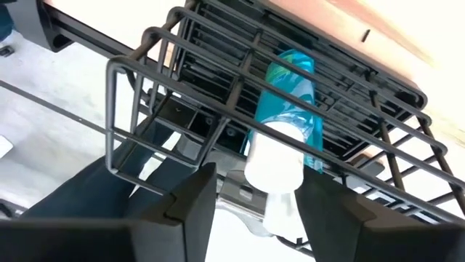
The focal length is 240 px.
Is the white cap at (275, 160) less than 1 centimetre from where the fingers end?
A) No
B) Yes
A
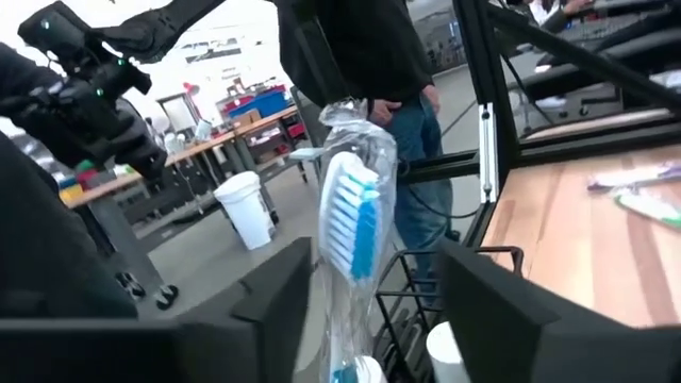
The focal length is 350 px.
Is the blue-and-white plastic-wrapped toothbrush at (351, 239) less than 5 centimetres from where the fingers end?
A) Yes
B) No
A
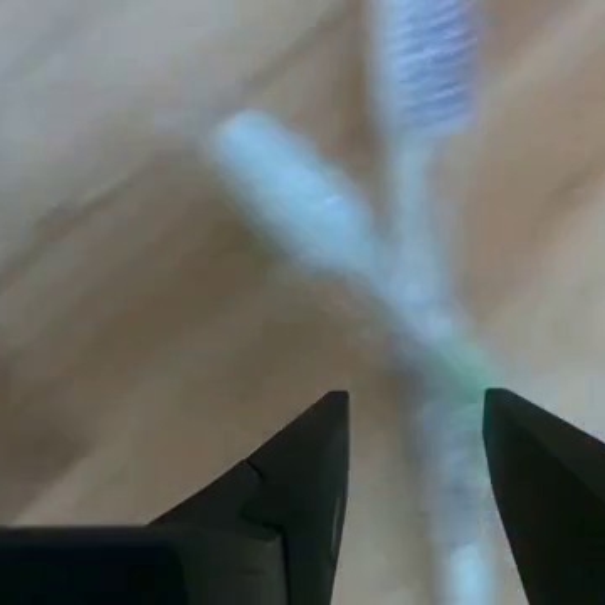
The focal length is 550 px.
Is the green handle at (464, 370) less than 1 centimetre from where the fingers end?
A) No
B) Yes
A
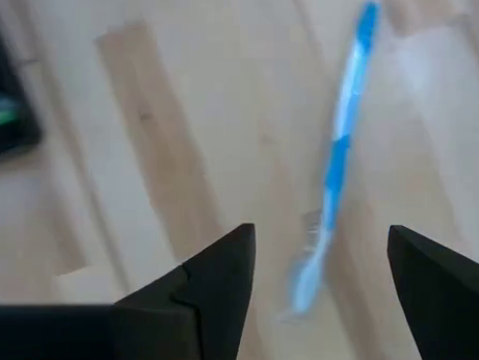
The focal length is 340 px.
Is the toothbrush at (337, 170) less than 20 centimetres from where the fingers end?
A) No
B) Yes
B
